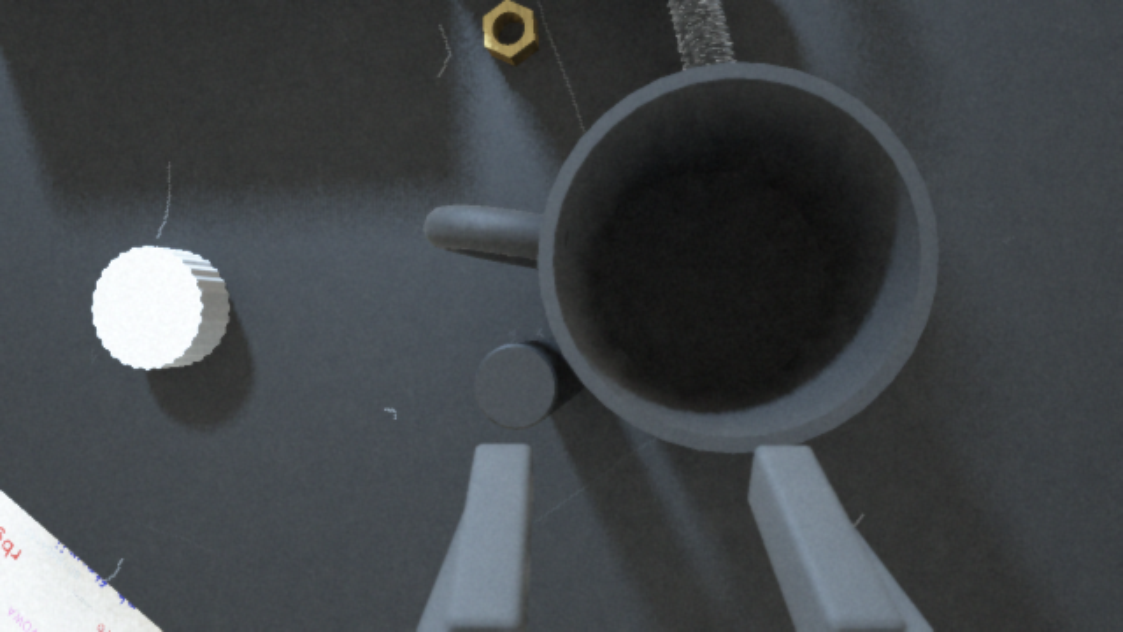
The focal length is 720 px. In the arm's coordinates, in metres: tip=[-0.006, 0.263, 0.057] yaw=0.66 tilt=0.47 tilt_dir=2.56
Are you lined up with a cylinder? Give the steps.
Cylinder: pixel (525, 383)
Going straight down, the gripper lands at: (662, 377)
Offset right in the picture ~ -0.031 m
Offset up in the picture ~ 0.003 m
Picture right, in the arm's axes = (cos(yaw), sin(yaw)) = (cos(0.66), sin(0.66)) = (0.790, 0.613)
Picture up, in the arm's axes = (-sin(yaw), cos(yaw)) = (-0.613, 0.790)
Move = offset right * picture right + offset up * picture up = -0.031 * (0.790, 0.613) + 0.003 * (-0.613, 0.790) = (-0.026, -0.017) m
Goal = tip + move = (-0.006, 0.263) + (-0.026, -0.017) = (-0.032, 0.246) m
Distance to move = sqrt((-0.026)**2 + (-0.017)**2) = 0.031 m
Lined up (within 0.02 m)? 0.031 >= 0.02, so no
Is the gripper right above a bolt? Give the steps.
Bolt: pixel (700, 32)
Going straight down, the gripper lands at: (662, 377)
Offset right in the picture ~ 0.011 m
Offset up in the picture ~ 0.098 m
Picture right, in the arm's axes = (cos(yaw), sin(yaw)) = (cos(0.66), sin(0.66)) = (0.790, 0.613)
Picture up, in the arm's axes = (-sin(yaw), cos(yaw)) = (-0.613, 0.790)
Move = offset right * picture right + offset up * picture up = 0.011 * (0.790, 0.613) + 0.098 * (-0.613, 0.790) = (-0.051, 0.084) m
Goal = tip + move = (-0.006, 0.263) + (-0.051, 0.084) = (-0.057, 0.347) m
Distance to move = sqrt((-0.051)**2 + 0.084**2) = 0.098 m
Lined up (within 0.02 m)? 0.098 >= 0.02, so no
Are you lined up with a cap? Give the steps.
Cap: pixel (160, 308)
Going straight down, the gripper lands at: (662, 377)
Offset right in the picture ~ -0.164 m
Offset up in the picture ~ 0.021 m
Picture right, in the arm's axes = (cos(yaw), sin(yaw)) = (cos(0.66), sin(0.66)) = (0.790, 0.613)
Picture up, in the arm's axes = (-sin(yaw), cos(yaw)) = (-0.613, 0.790)
Move = offset right * picture right + offset up * picture up = -0.164 * (0.790, 0.613) + 0.021 * (-0.613, 0.790) = (-0.142, -0.084) m
Goal = tip + move = (-0.006, 0.263) + (-0.142, -0.084) = (-0.148, 0.179) m
Distance to move = sqrt((-0.142)**2 + (-0.084)**2) = 0.165 m
Lined up (within 0.02 m)? 0.165 >= 0.02, so no
